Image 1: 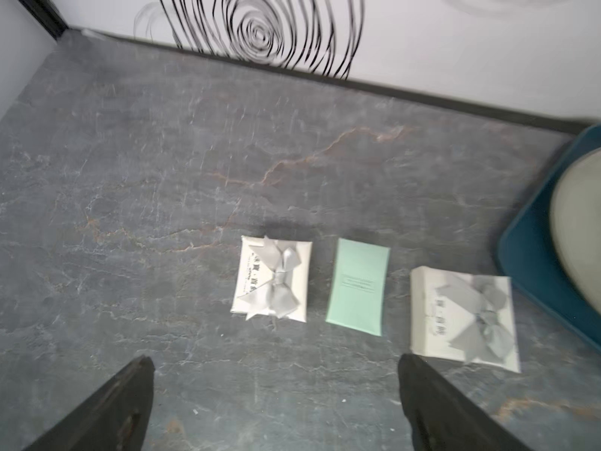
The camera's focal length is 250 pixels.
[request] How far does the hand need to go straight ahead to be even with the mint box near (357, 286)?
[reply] 13 cm
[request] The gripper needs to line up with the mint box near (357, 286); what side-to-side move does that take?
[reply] 8 cm right
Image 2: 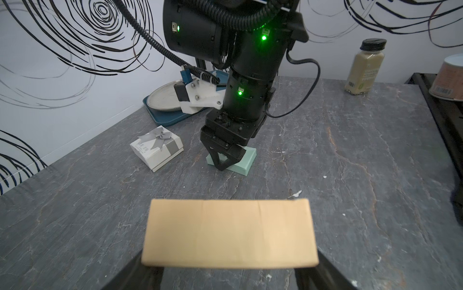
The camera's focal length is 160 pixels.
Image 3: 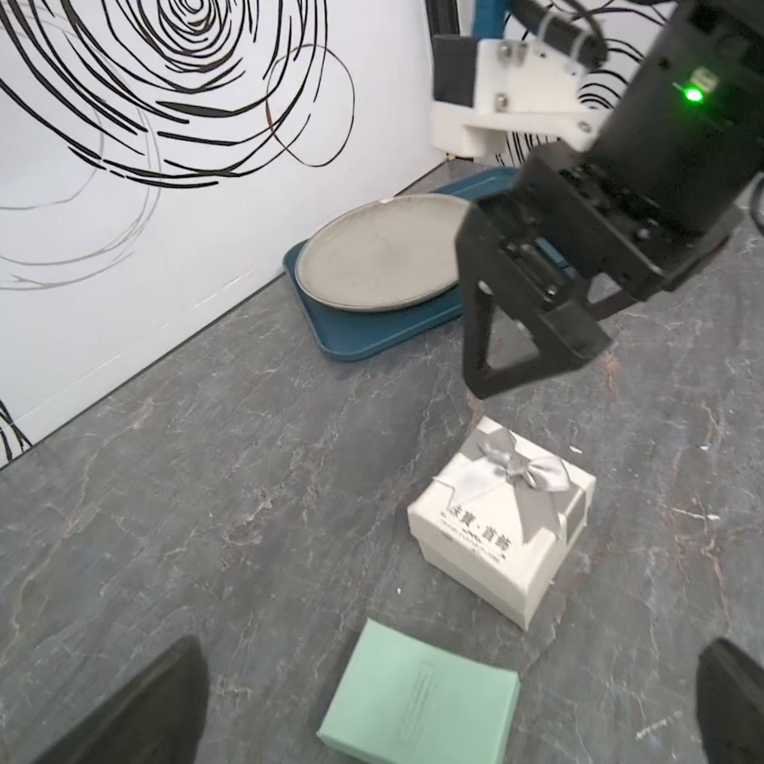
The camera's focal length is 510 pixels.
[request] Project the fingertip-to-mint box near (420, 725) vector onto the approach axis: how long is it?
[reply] 7 cm
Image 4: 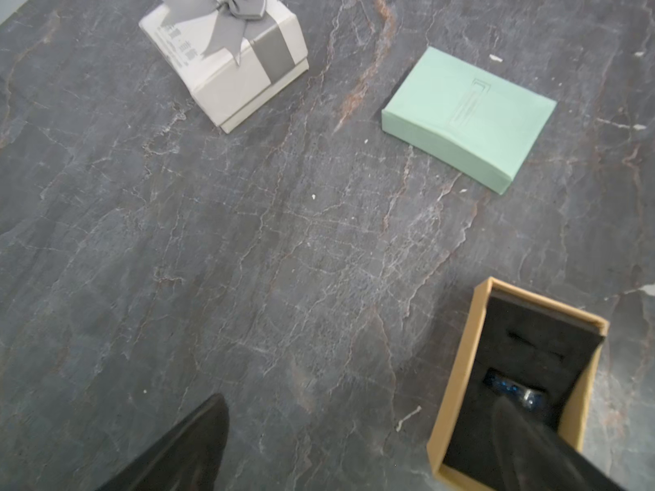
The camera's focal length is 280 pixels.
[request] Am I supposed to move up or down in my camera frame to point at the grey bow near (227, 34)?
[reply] Up
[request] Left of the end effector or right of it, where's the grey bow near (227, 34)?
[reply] Left
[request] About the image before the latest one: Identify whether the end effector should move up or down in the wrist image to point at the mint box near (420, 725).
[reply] Down
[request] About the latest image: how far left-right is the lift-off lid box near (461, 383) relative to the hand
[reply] 4 cm right
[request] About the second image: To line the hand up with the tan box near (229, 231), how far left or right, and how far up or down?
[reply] 0 cm left, 2 cm up
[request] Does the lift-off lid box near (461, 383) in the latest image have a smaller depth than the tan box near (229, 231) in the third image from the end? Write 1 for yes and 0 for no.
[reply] 0
